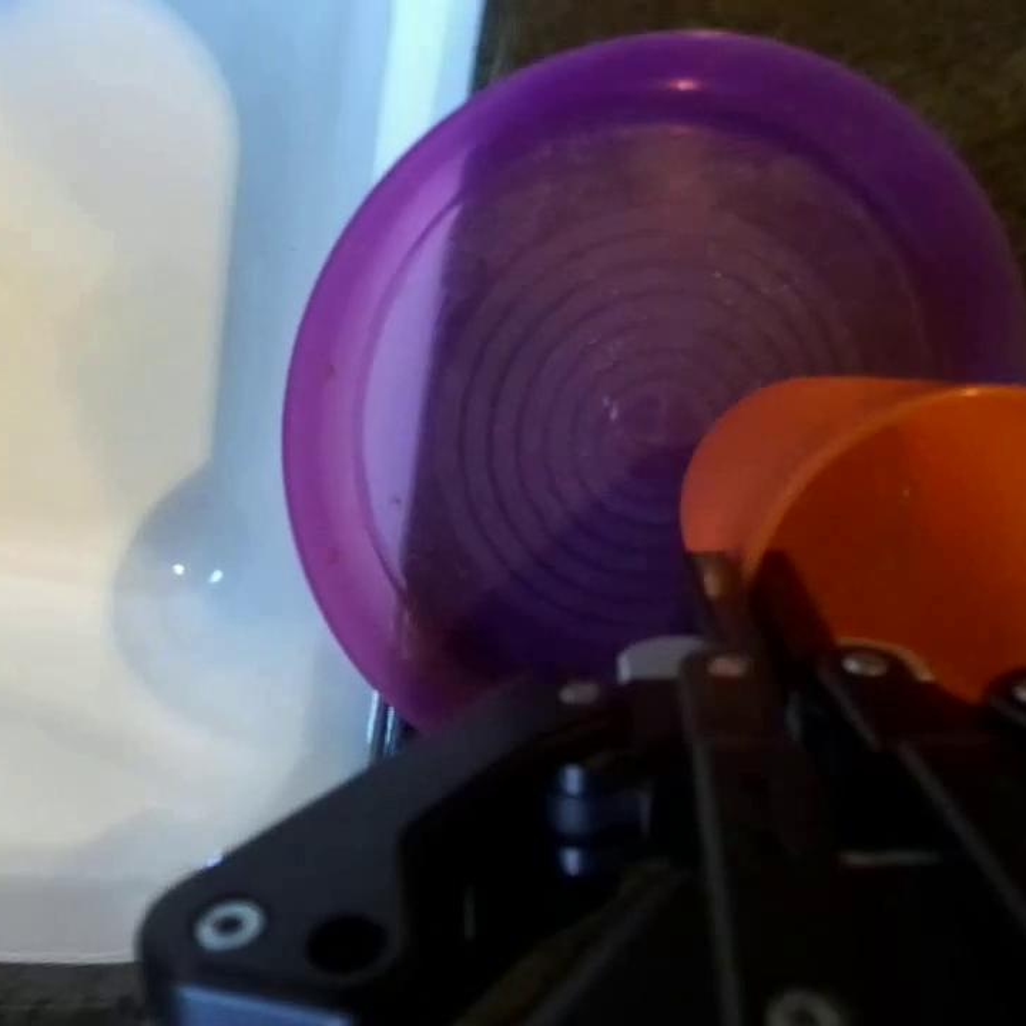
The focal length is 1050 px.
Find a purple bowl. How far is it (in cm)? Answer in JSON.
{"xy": [681, 225], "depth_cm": 25.8}
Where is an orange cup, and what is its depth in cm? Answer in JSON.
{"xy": [966, 508], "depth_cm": 21.5}
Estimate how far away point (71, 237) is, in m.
0.434
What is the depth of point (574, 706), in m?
0.118
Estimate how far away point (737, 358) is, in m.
0.270
